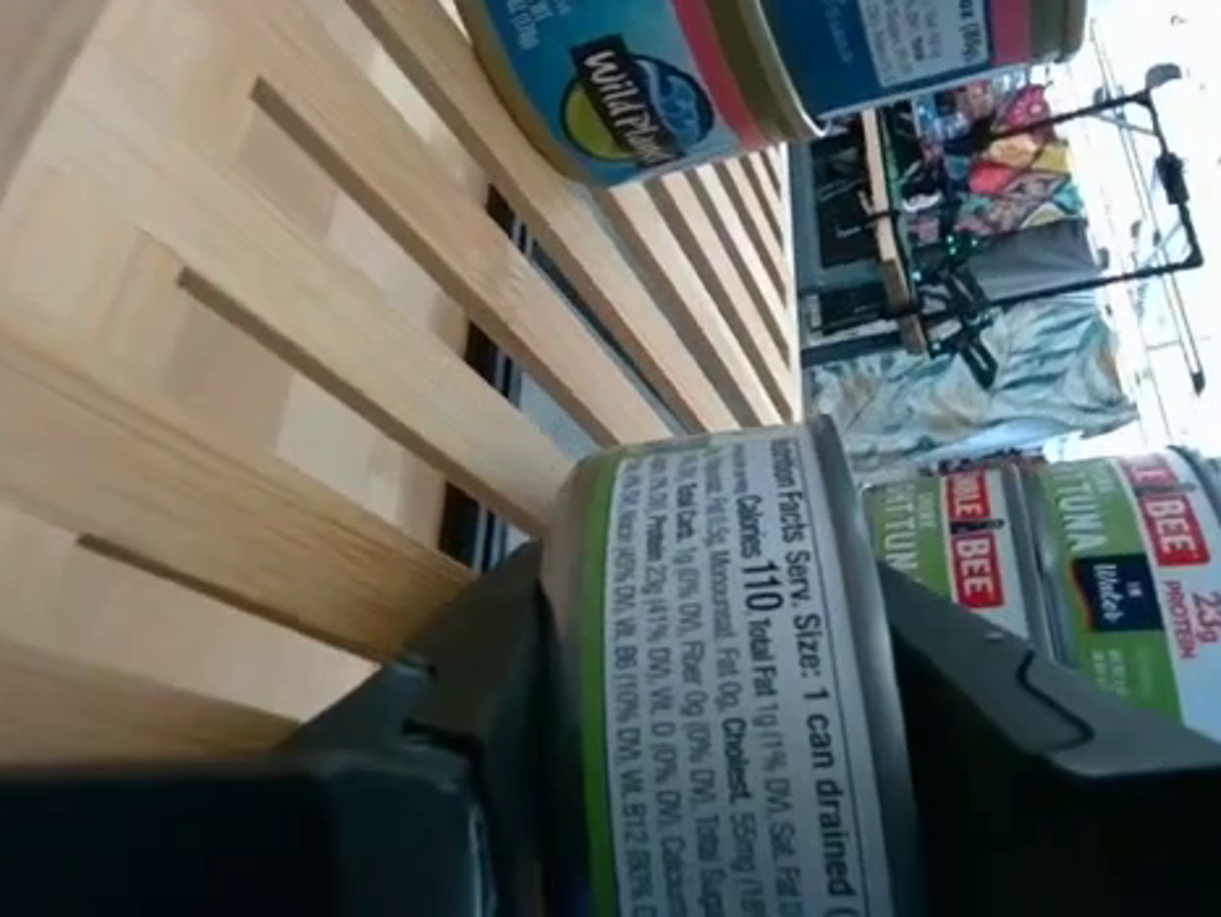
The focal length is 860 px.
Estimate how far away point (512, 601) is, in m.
0.086
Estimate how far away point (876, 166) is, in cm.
316.3
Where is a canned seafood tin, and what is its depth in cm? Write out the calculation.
Pixel: (711, 567)
Opposite edges: (580, 706), (892, 663)
Size in the image = √((892 − 580)² + (706 − 663)²) = 315 px
Physical size ≈ 2.7 cm
Distance from the camera = focal length × physical size ÷ size in the image = 860 × 2.7 ÷ 315 = 7.4 cm
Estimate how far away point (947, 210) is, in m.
3.428
